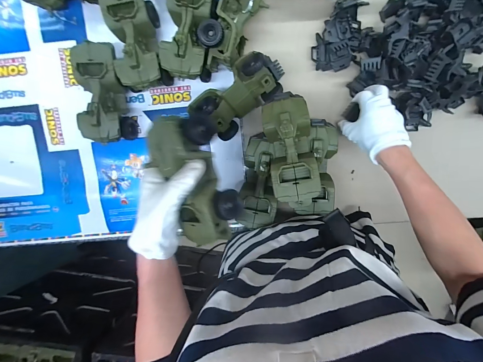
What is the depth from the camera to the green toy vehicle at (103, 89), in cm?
47.2
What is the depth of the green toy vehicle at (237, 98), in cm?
46.3
